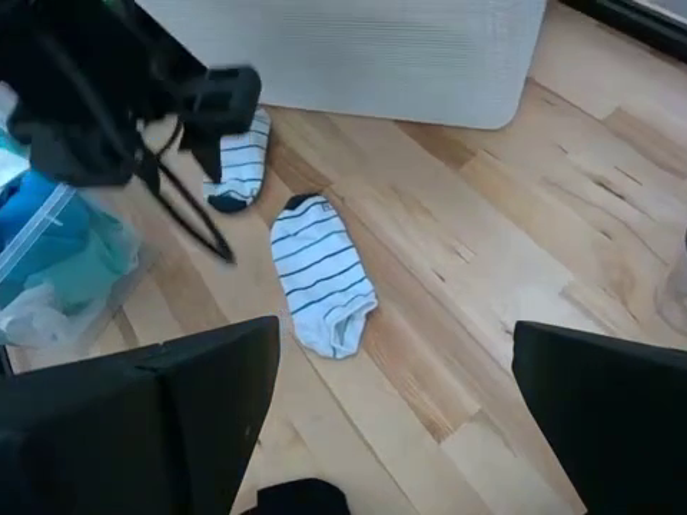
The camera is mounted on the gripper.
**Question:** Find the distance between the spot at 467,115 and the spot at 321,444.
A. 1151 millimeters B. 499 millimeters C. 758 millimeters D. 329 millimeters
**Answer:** D. 329 millimeters

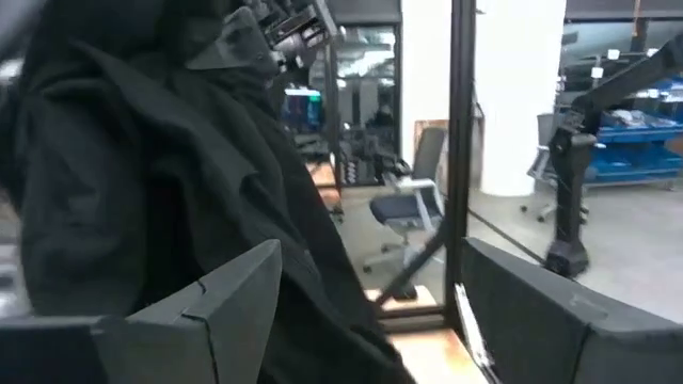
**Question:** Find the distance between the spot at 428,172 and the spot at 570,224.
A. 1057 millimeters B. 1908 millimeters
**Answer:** B. 1908 millimeters

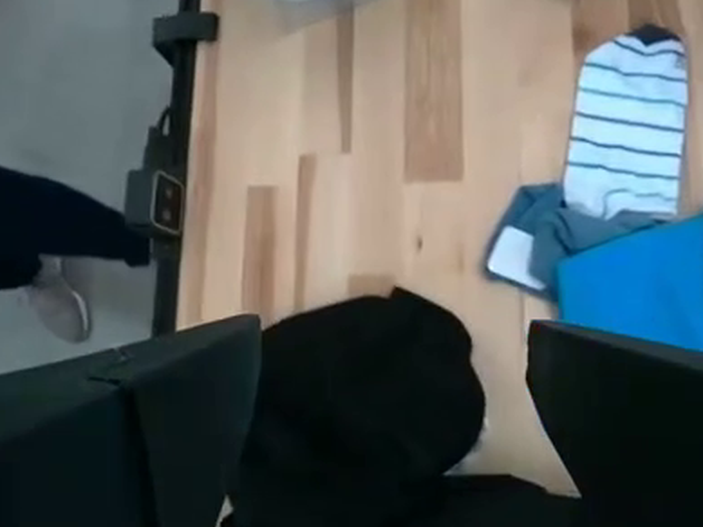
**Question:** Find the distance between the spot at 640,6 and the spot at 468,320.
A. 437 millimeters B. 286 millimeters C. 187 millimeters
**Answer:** B. 286 millimeters

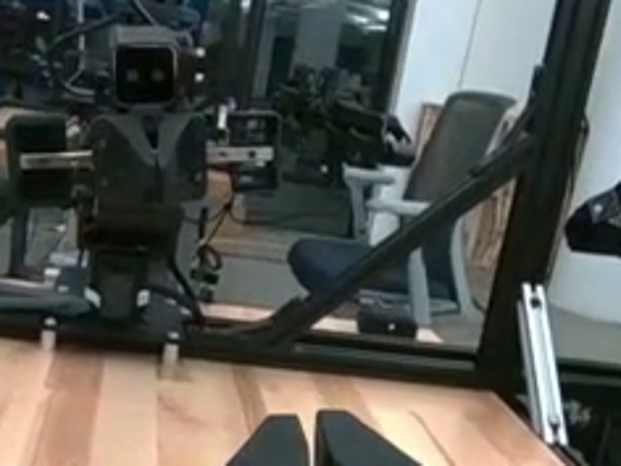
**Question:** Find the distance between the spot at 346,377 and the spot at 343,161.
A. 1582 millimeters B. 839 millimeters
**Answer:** A. 1582 millimeters

